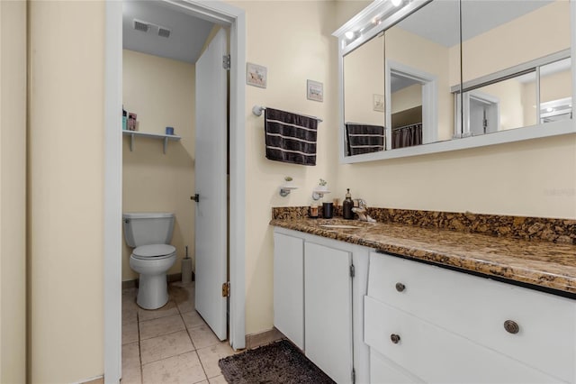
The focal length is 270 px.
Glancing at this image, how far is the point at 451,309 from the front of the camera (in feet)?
2.70

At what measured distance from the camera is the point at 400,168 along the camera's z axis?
65.9 inches

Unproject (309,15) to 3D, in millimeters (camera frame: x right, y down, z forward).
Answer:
(159, -1325, 2041)

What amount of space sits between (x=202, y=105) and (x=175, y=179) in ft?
3.93

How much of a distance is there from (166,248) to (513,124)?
2.63m

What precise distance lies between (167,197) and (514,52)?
3.09m

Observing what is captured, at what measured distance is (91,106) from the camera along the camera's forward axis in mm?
1376

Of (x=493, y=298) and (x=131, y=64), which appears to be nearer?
(x=493, y=298)

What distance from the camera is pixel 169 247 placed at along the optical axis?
2.56m

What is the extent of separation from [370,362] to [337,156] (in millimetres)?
1434

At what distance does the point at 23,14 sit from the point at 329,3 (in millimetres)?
1923

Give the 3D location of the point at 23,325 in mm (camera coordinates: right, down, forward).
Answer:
(-1199, 607, 1230)

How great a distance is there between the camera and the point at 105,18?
1.40 meters

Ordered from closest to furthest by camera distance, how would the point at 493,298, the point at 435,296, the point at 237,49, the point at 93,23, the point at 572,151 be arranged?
the point at 493,298
the point at 435,296
the point at 572,151
the point at 93,23
the point at 237,49

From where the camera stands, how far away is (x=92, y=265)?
4.53ft

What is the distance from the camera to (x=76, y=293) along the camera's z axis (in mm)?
1351

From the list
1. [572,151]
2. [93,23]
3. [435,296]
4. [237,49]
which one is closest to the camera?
[435,296]

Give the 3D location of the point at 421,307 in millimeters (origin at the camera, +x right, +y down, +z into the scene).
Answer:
(446, 386, 905)

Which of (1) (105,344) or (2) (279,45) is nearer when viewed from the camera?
(1) (105,344)

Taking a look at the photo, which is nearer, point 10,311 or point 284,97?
point 10,311

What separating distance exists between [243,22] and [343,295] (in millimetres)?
1721

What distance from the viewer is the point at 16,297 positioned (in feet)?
3.83

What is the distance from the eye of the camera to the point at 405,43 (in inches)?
64.2
